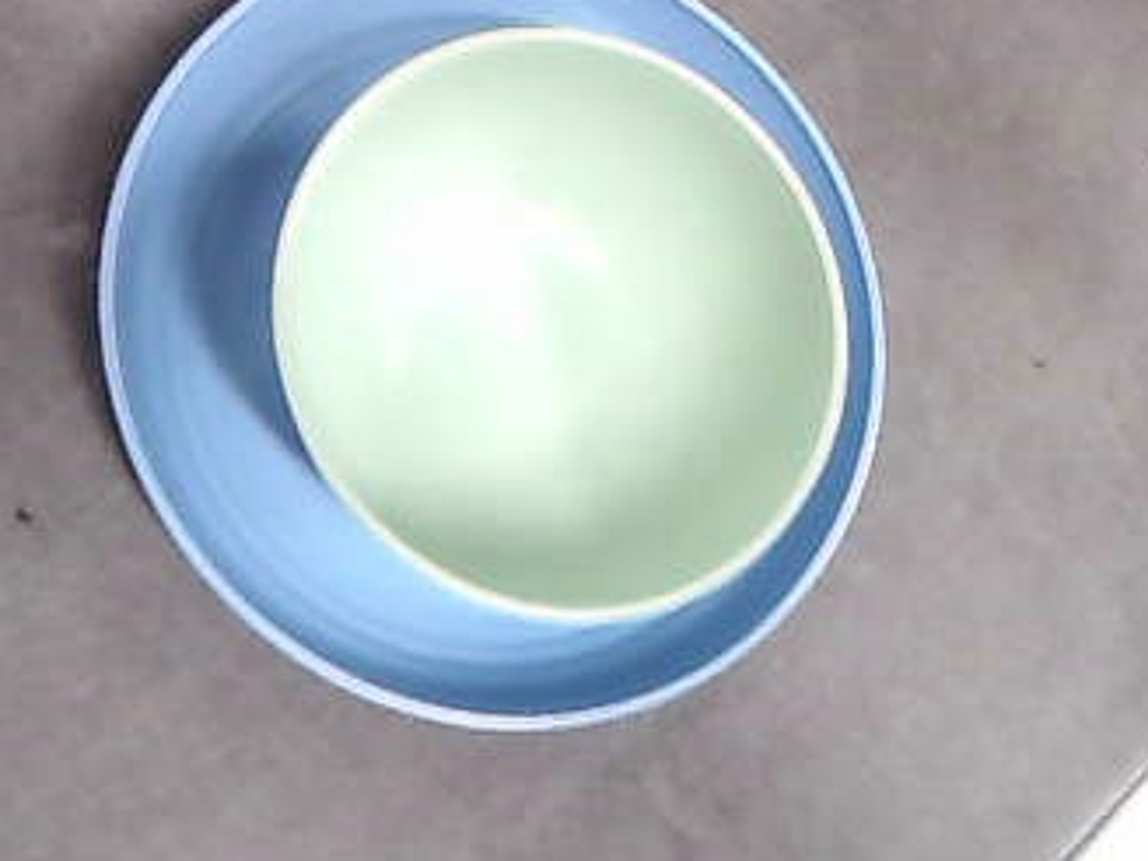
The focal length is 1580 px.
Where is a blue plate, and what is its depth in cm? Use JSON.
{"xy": [260, 85], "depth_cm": 39.3}
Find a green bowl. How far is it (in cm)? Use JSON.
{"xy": [561, 309], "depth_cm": 41.6}
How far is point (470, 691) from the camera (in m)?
0.39
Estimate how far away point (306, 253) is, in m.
0.36
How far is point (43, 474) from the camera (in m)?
0.38
